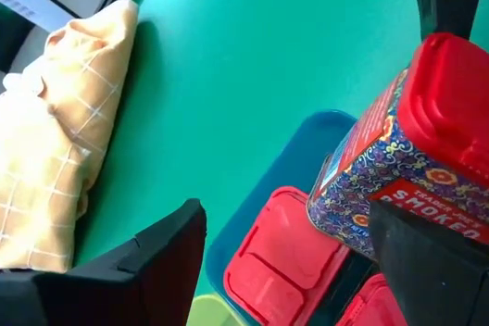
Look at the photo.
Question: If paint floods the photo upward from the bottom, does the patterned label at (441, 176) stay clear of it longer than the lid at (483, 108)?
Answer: no

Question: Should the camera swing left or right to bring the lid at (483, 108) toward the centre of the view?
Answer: right

